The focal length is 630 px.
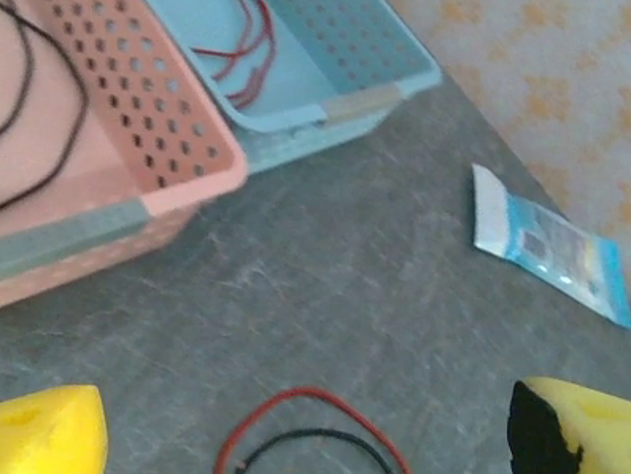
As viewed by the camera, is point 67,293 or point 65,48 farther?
point 65,48

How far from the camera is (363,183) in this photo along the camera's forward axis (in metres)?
0.47

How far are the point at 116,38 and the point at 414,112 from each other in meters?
0.30

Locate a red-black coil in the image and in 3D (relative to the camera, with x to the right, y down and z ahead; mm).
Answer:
[290, 400], at (-14, 88, 348)

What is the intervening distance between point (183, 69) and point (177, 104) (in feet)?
0.06

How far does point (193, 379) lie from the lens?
0.32 metres

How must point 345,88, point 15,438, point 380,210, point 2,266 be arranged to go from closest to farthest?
1. point 15,438
2. point 2,266
3. point 380,210
4. point 345,88

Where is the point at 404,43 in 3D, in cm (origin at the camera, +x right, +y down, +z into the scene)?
(6.7, -14.6, 46.3)

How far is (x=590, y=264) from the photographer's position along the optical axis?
564mm

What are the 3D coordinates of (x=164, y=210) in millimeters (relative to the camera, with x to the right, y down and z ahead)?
(-64, -11, 264)

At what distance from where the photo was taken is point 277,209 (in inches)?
16.35

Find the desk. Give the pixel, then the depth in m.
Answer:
(399, 277), 0.441 m

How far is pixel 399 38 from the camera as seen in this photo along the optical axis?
464 mm

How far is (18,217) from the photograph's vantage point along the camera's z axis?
31.4cm

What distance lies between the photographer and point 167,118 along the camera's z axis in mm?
331

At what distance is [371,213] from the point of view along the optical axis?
461 mm

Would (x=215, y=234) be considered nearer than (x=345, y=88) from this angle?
Yes

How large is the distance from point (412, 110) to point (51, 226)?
0.40 metres

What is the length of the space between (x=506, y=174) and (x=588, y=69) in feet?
0.47
